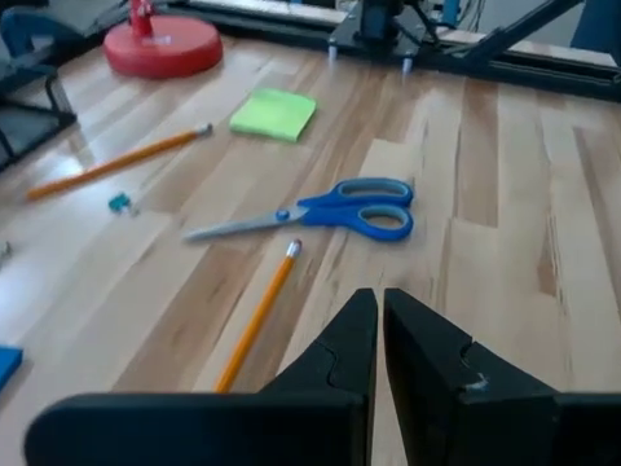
- measured depth of the spot at (x=153, y=326): 28.2 cm
- measured depth of the spot at (x=321, y=291): 30.2 cm
- measured depth of the spot at (x=381, y=130): 46.0 cm
- measured depth of the spot at (x=202, y=111): 48.5 cm
- measured depth of the spot at (x=427, y=105): 50.4 cm
- measured depth of the spot at (x=56, y=104): 43.6 cm
- the spot at (x=38, y=52) depth (from camera): 55.2 cm
